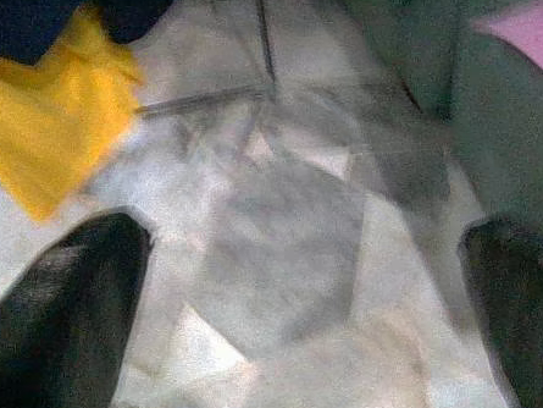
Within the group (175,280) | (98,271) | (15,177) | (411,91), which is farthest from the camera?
(411,91)

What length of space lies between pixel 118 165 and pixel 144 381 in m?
0.52

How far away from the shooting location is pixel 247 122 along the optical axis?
1.17 m

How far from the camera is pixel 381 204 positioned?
3.123 ft

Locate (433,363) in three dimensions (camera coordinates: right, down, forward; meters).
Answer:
(0.249, 0.244, 0.743)

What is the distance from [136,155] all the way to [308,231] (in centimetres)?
45.7

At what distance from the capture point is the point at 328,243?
904 mm

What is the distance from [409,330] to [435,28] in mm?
581

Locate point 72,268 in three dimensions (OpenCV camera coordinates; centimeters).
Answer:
(-2.9, 0.9, 7.1)

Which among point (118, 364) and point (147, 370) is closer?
point (118, 364)

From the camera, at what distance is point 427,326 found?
78.2cm

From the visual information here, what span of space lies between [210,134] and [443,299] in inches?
24.83

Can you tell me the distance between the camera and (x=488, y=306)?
0.302ft

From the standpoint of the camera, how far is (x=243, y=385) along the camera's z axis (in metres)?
0.75

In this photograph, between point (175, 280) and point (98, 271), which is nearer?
point (98, 271)

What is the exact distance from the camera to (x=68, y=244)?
8.0 centimetres

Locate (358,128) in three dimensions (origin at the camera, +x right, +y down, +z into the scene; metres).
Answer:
(0.196, -0.169, 1.111)

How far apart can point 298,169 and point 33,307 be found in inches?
38.83

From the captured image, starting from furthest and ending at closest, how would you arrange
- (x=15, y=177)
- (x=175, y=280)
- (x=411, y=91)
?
(x=411, y=91), (x=175, y=280), (x=15, y=177)

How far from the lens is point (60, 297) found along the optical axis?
2.57 inches

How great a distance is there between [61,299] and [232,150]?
1047 mm

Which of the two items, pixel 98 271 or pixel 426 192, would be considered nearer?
pixel 98 271

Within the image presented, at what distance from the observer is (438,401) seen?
705 millimetres
